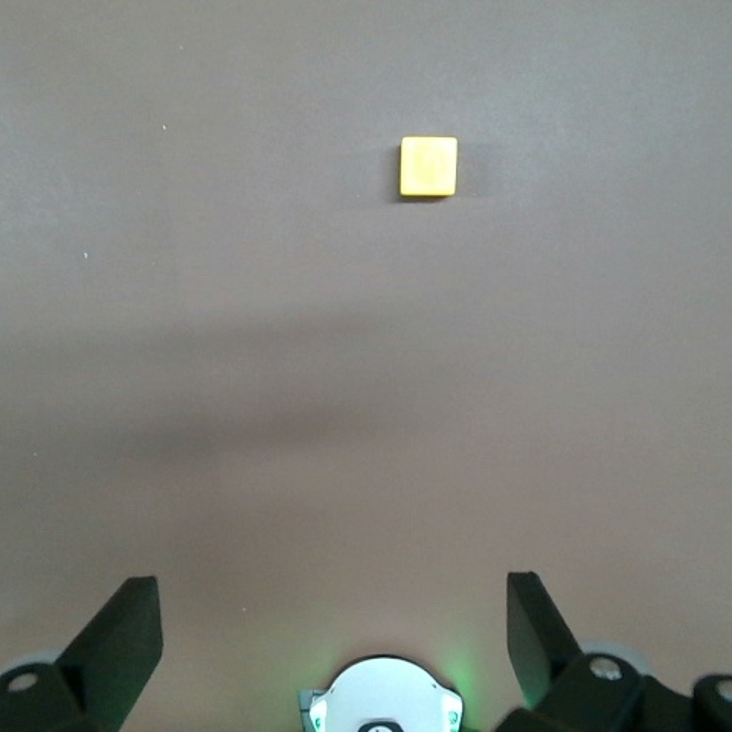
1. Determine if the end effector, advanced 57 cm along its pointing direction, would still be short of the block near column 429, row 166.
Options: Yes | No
No
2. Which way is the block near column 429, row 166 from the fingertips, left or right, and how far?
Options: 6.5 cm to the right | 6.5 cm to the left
6.5 cm to the right
